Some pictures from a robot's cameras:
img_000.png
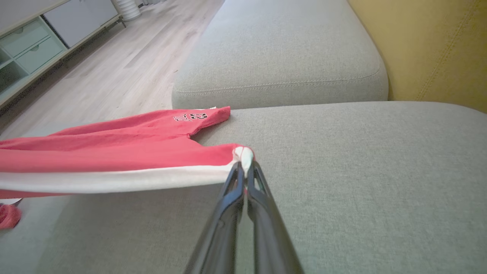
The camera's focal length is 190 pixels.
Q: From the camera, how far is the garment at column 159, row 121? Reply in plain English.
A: Looks like 11.7 in.
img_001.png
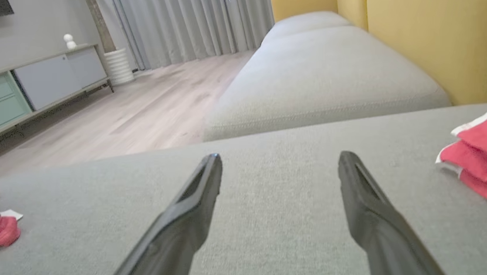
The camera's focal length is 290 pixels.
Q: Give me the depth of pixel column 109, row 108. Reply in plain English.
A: It's about 99.4 in away.
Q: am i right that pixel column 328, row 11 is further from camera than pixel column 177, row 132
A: Yes.
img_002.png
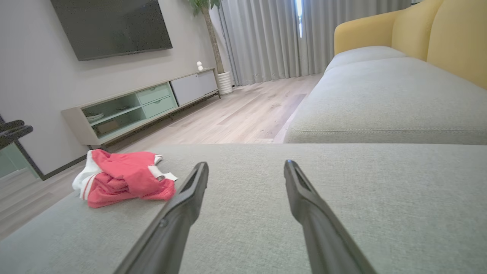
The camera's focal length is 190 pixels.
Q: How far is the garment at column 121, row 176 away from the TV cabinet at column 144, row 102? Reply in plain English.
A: The distance is about 79.0 in.
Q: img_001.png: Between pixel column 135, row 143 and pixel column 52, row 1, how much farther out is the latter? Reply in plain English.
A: Estimated 51.3 in.
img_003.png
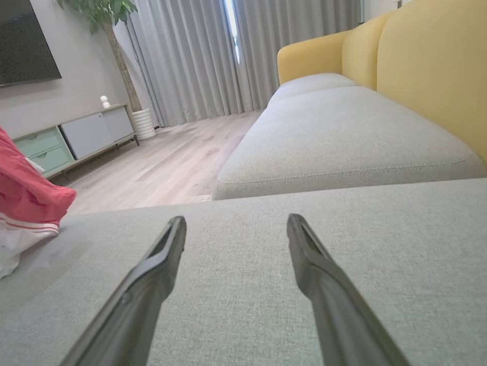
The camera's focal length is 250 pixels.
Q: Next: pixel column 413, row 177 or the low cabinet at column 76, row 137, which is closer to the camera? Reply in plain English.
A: Pixel column 413, row 177 is closer.
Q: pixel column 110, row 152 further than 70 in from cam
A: Yes.
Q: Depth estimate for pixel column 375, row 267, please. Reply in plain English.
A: Estimated at 8.1 in.
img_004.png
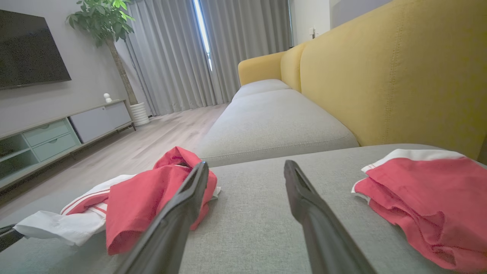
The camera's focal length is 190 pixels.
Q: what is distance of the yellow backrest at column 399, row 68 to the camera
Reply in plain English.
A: The camera is 17.0 in from the yellow backrest at column 399, row 68.
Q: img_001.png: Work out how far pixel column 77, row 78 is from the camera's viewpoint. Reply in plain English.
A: I'd say 104.8 in.
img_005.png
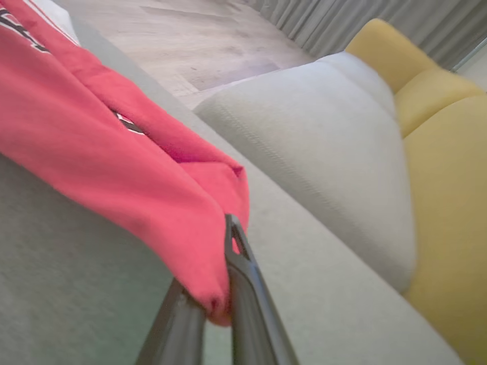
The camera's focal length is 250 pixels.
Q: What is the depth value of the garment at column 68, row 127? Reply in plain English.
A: That's 4.3 in.
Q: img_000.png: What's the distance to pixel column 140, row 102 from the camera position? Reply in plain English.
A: It's about 45.3 in away.
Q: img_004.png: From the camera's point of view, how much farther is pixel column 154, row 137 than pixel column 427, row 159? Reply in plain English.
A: by 80.8 in
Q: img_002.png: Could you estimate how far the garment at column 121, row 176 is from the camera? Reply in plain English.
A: 11.7 in or so.
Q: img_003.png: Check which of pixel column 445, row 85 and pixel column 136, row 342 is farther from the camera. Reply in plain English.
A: Pixel column 445, row 85, by depth.
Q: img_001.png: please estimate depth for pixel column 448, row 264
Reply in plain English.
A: Maybe 7.1 in.
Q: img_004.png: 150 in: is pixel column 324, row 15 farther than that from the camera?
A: No.
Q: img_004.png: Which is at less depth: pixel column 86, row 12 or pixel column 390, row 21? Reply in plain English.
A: Pixel column 390, row 21, it seems.
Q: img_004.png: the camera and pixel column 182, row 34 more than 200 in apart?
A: No.
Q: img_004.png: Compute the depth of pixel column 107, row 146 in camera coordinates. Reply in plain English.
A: It's about 93.2 in away.
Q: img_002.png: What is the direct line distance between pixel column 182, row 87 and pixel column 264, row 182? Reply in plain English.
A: About 96.3 in.
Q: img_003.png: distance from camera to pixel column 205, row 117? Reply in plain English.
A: 151.5 in from the camera.
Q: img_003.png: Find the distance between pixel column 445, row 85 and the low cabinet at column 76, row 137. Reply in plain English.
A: Close to 99.2 in.
